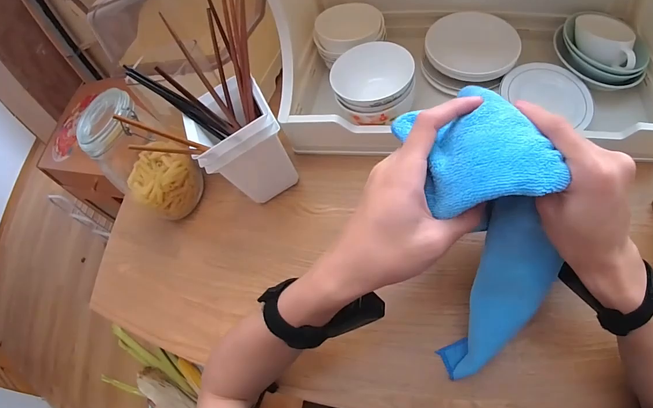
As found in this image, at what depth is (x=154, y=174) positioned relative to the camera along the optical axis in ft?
1.555

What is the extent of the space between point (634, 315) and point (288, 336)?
0.278 meters

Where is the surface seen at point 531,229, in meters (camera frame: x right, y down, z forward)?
(0.160, 0.024, 0.248)

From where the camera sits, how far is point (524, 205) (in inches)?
9.62

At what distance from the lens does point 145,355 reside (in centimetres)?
63.8

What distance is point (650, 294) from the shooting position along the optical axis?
176 millimetres

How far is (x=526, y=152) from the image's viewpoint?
186 millimetres

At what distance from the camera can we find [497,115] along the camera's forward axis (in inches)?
8.22

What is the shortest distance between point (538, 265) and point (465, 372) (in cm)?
13.8

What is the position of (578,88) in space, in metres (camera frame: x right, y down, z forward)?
(0.350, -0.157, 0.388)

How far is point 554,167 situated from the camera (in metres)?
0.179

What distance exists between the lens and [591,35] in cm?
37.2

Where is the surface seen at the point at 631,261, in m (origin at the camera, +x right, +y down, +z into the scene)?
(0.213, 0.050, 0.183)

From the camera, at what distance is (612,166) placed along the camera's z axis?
6.32 inches

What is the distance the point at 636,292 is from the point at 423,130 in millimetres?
203

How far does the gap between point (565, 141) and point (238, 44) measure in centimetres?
35.5
